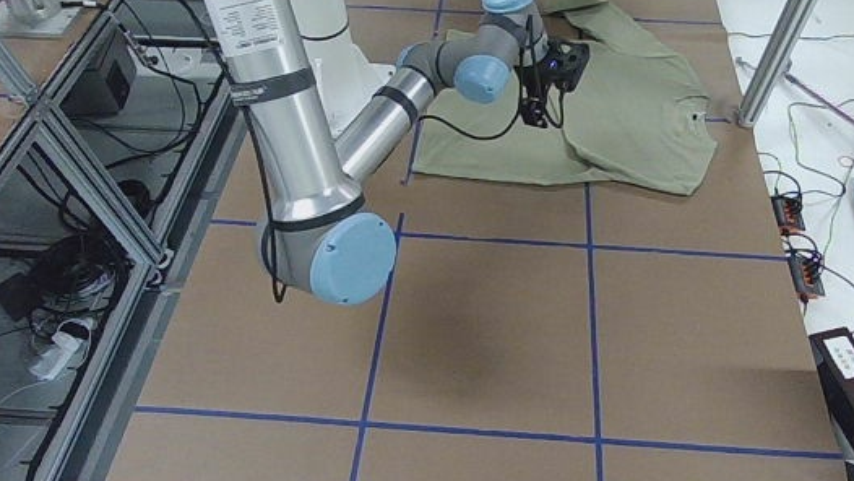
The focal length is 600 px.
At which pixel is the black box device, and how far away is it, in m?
(119, 83), 2.504 m
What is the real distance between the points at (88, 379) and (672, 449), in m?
1.733
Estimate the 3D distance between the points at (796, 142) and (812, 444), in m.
0.867
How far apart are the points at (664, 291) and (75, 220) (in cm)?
204.6
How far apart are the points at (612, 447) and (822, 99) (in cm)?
122.4
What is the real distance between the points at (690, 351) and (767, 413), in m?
0.159
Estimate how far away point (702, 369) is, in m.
1.084
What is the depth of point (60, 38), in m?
1.663
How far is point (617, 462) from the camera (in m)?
0.984
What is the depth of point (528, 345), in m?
1.105
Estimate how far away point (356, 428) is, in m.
1.018
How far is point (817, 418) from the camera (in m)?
1.028
